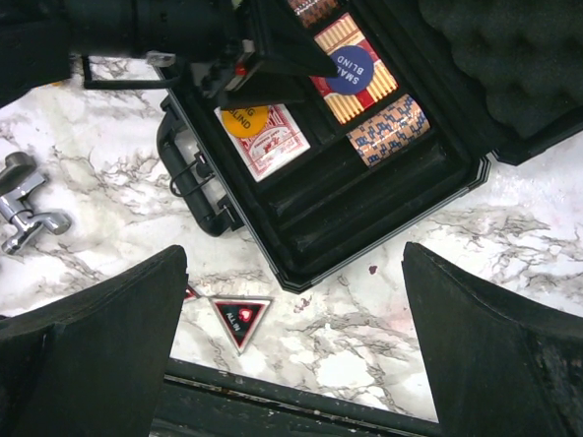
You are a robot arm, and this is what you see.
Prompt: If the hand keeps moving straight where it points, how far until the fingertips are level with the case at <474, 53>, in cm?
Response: Estimated 21.8 cm.

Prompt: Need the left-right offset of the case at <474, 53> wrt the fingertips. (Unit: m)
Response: I'd say 0.144 m right.

